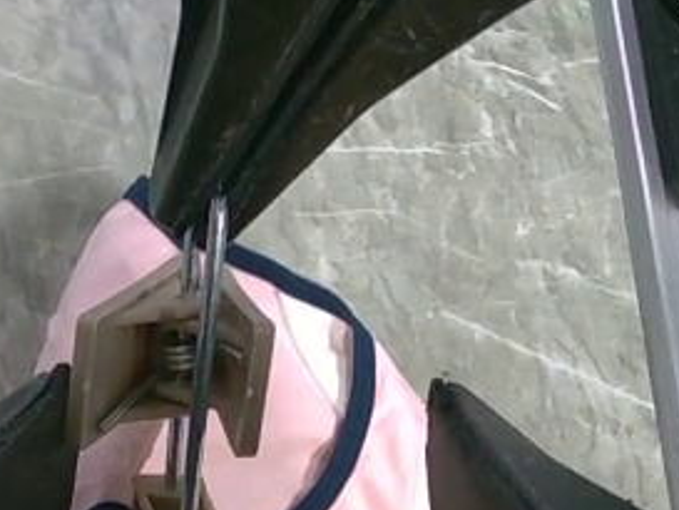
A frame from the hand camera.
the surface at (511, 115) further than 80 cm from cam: No.
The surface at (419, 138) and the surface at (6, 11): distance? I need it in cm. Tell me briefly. Around 14.6 cm.
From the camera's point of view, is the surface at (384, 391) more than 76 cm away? No.
